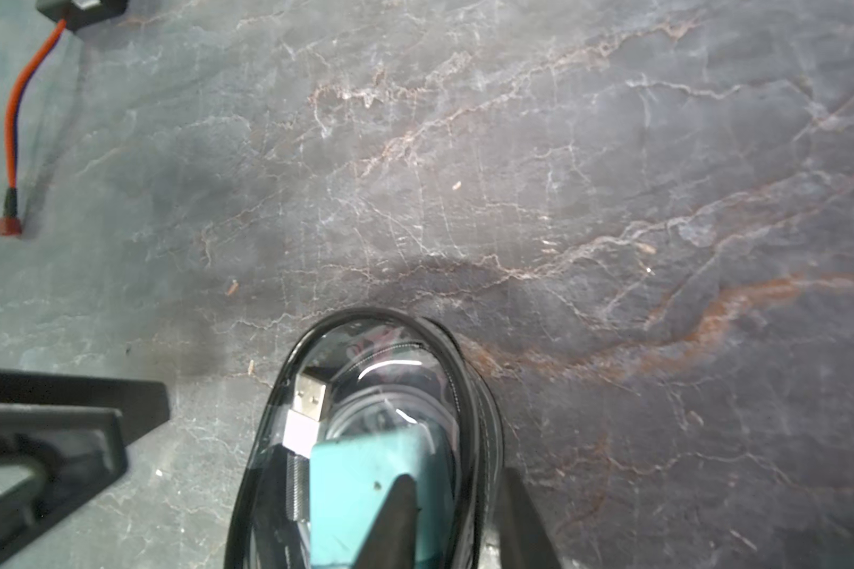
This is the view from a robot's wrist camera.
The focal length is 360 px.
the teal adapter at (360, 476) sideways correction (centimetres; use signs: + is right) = -2.8
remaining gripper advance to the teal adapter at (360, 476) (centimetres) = 1.0
